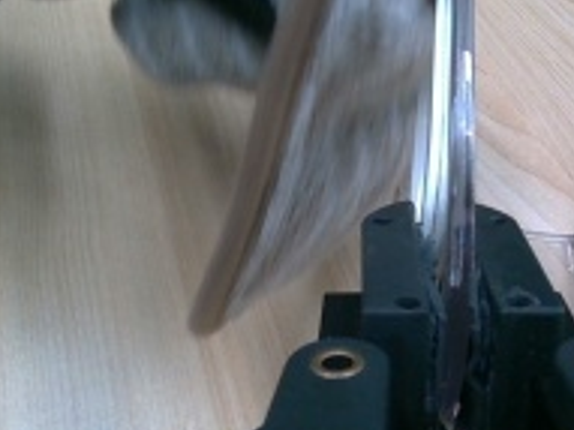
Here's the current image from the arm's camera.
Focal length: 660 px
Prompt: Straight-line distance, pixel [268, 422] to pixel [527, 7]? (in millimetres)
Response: 381 millimetres

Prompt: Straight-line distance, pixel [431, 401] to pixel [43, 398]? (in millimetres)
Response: 176 millimetres

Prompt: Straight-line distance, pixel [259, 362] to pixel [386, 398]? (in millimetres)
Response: 170 millimetres

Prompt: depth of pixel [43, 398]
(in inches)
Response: 8.8 inches

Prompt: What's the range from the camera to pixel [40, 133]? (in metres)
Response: 0.304 metres

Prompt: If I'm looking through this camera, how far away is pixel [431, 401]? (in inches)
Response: 3.1 inches

